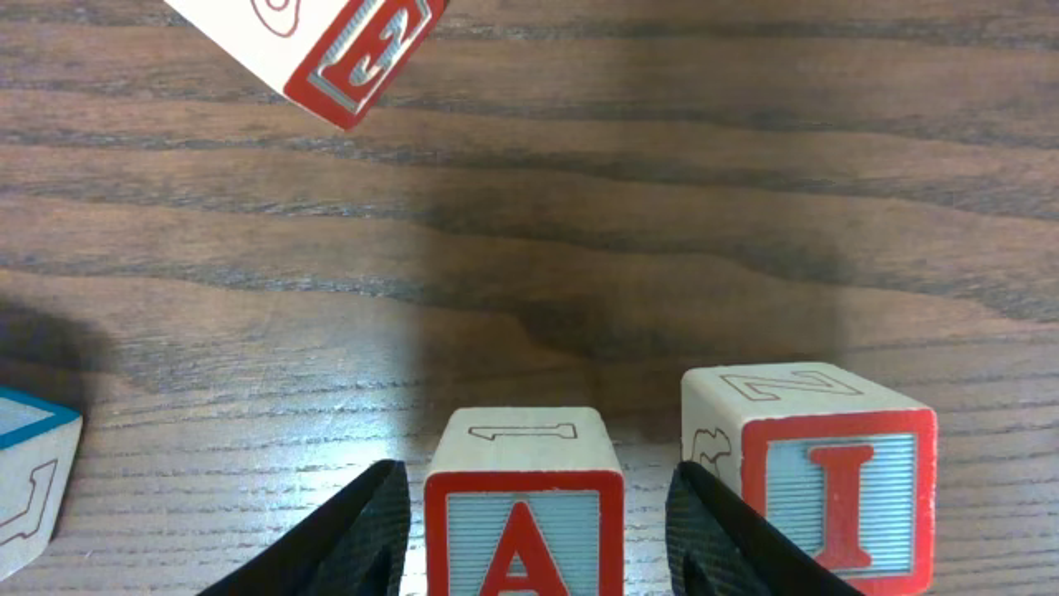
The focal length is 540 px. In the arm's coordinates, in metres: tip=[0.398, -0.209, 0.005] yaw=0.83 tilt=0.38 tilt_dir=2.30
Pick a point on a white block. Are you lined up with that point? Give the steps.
White block: pixel (38, 422)
Going straight down, the gripper lands at: (528, 488)
Gap right in the image ≈ -0.090 m
Gap up in the image ≈ 0.010 m
Image right, in the arm's axes = (cos(yaw), sin(yaw)) = (cos(0.83), sin(0.83)) = (0.675, 0.738)
Image up, in the arm's axes = (-sin(yaw), cos(yaw)) = (-0.738, 0.675)
Move = gap right × image right + gap up × image up = -0.090 × (0.675, 0.738) + 0.010 × (-0.738, 0.675) = (-0.068, -0.060) m
New position = tip + move = (0.398, -0.209) + (-0.068, -0.060) = (0.330, -0.269) m
Distance to move = √((-0.068)² + (-0.060)²) = 0.091 m
Lined up (within 0.02 m)? 0.091 ≥ 0.02, so no
